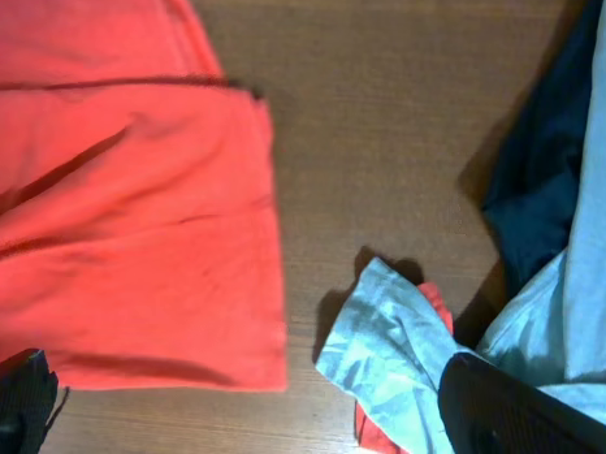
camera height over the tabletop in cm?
Around 34.0 cm.
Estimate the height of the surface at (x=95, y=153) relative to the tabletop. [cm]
Around 0.0 cm.
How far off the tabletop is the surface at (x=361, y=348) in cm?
Around 2.5 cm.
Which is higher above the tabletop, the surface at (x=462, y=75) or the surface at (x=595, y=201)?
The surface at (x=595, y=201).
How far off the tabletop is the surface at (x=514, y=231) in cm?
Around 2.9 cm.
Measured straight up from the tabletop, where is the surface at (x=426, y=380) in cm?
Around 3.7 cm.
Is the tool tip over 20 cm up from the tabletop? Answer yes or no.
Yes.
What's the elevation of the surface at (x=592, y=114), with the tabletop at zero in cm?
Around 3.8 cm.
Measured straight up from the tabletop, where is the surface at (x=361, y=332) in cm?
Around 2.5 cm.
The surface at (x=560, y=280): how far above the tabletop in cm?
Around 2.8 cm.
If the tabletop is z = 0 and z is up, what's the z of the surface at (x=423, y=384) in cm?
Around 3.8 cm.
